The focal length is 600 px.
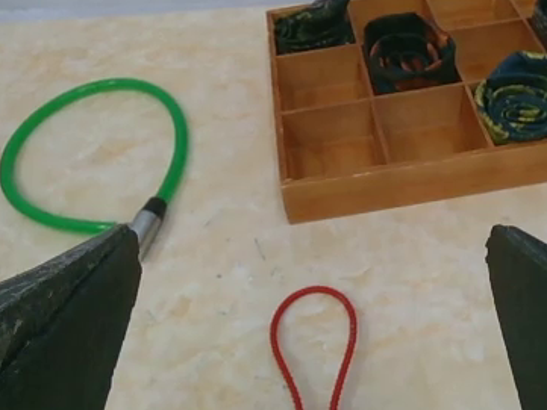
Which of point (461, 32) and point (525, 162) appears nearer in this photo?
point (525, 162)

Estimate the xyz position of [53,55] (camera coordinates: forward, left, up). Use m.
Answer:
(0.735, 0.266, 0.183)

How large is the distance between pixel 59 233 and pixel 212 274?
0.504ft

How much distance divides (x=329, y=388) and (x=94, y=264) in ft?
1.03

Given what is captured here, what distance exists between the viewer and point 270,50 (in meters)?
0.59

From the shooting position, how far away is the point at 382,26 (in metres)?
0.54

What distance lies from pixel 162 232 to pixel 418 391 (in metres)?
0.25

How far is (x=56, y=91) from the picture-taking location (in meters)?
0.69

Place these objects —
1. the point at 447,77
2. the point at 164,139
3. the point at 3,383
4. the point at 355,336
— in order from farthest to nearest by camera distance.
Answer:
1. the point at 164,139
2. the point at 447,77
3. the point at 355,336
4. the point at 3,383

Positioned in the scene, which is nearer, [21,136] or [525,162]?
[525,162]

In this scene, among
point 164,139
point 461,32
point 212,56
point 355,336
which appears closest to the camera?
point 355,336

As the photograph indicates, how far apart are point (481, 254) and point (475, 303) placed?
1.71 inches

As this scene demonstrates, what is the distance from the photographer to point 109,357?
0.14 metres

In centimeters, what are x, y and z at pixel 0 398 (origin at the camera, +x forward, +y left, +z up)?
(9.2, 3.9, -2.8)

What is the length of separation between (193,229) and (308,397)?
0.18 m

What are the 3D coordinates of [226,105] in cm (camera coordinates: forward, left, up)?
(62.2, 4.8, 10.5)

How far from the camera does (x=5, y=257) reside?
540mm

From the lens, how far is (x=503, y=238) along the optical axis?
0.437 ft

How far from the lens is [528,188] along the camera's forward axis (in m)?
0.48

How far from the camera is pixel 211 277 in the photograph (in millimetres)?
487

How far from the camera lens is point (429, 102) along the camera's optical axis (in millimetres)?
518

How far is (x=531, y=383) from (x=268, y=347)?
33.2cm

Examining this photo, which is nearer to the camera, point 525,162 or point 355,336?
point 355,336
